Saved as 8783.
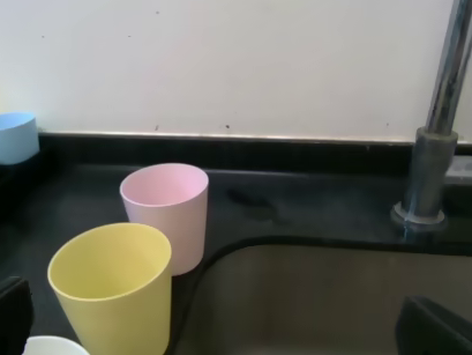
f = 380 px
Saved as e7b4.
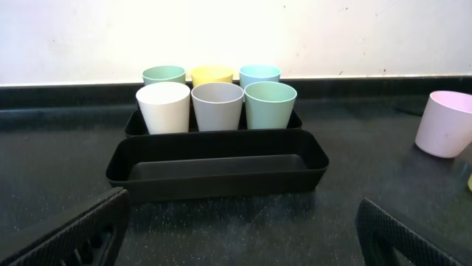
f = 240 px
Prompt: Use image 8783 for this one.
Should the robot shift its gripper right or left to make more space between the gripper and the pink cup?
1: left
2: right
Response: 2

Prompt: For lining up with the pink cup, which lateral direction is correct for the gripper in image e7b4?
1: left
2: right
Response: 2

